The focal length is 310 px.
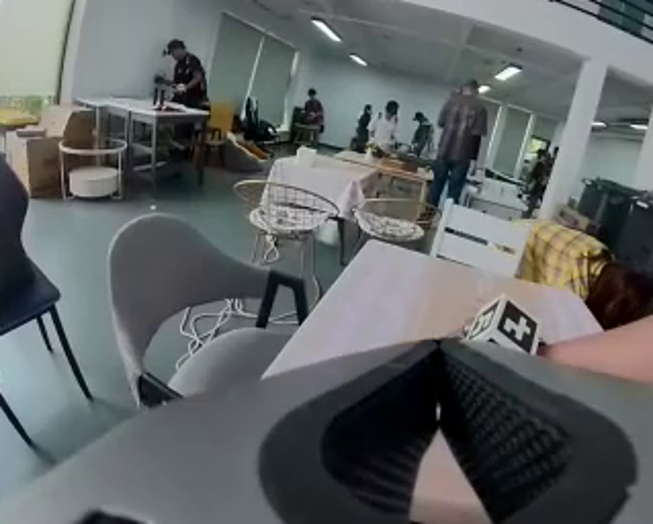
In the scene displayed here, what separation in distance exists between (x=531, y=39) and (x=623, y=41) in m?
1.127

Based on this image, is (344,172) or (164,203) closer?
(344,172)

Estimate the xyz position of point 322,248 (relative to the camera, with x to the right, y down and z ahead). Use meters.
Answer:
(-0.037, -0.111, 2.704)

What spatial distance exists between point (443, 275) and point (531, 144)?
17.042 ft

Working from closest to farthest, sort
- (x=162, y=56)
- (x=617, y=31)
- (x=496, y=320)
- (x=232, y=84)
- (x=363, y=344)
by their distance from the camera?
(x=496, y=320) < (x=363, y=344) < (x=617, y=31) < (x=162, y=56) < (x=232, y=84)

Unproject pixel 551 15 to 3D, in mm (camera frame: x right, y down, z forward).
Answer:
(2137, -2508, 1906)

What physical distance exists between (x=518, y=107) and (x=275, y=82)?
4.819 meters

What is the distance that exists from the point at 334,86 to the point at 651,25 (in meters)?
5.454

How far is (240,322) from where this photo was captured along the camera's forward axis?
168.3 cm

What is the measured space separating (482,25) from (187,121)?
321.2cm

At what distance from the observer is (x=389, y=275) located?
31.07 inches

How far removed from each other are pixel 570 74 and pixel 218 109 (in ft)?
19.012

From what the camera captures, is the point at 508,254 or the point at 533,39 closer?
the point at 508,254

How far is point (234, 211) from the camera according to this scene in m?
3.163

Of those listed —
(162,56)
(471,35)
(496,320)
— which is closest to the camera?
(496,320)

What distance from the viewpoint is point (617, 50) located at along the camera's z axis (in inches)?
69.33

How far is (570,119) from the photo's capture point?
7.932 feet

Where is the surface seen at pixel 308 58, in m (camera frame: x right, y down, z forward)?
(-0.600, -3.925, 5.449)

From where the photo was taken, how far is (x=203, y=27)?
4035 mm

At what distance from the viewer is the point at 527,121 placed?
4.207m

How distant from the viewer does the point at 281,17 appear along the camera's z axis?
5.102m

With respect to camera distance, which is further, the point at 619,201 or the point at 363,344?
the point at 619,201

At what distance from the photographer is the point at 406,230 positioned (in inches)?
72.34
